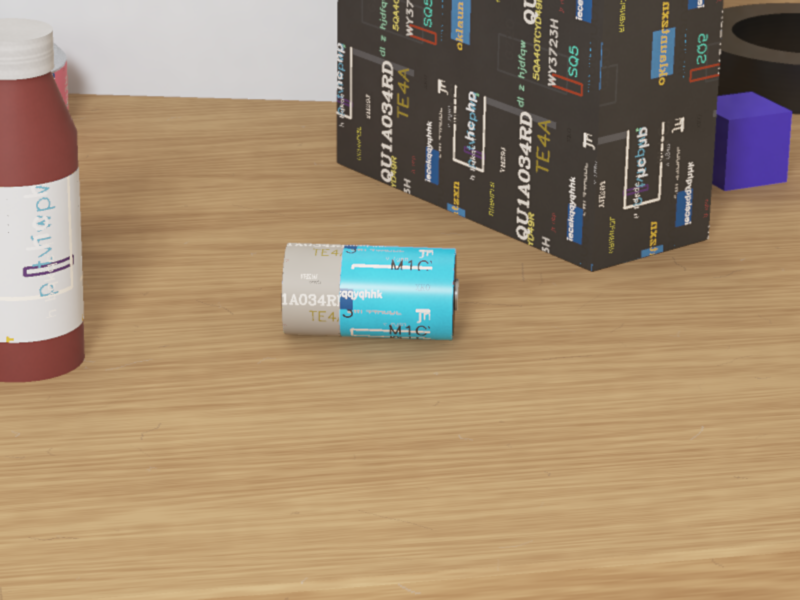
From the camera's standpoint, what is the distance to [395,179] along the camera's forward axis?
3.487 ft

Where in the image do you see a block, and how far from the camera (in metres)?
[750,142], 1.066 metres

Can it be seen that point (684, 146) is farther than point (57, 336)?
Yes

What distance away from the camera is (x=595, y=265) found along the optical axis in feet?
3.195

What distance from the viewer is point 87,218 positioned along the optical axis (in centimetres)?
102.5

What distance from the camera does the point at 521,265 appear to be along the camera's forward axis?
0.981 metres

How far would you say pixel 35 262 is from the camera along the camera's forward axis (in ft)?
2.796

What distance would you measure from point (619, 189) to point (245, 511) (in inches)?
10.18

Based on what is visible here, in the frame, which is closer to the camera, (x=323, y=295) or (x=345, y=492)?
(x=345, y=492)

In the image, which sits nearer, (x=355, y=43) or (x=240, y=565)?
(x=240, y=565)

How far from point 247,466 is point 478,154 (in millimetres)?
250

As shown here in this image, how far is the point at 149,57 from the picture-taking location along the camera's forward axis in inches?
46.45

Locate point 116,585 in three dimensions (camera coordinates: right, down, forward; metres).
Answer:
(-0.082, 0.083, 0.729)

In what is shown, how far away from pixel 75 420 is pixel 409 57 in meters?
0.268

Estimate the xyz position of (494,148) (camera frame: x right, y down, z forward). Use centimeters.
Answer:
(3.8, -6.1, 100.5)

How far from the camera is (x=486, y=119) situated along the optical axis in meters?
1.005

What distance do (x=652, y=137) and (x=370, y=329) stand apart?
0.495ft

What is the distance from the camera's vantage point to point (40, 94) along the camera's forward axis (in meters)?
0.841
